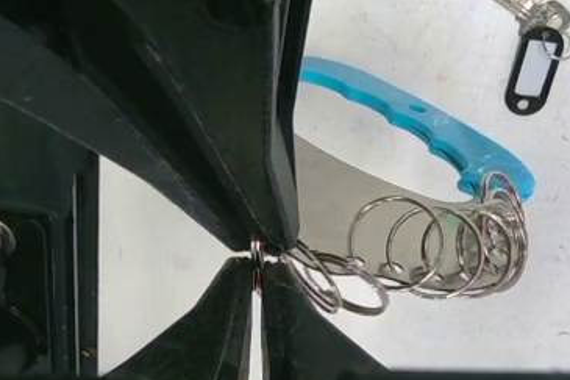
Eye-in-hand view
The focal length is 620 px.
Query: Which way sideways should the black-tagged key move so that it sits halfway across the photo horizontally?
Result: left
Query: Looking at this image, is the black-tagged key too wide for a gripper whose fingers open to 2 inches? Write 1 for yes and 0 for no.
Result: 0
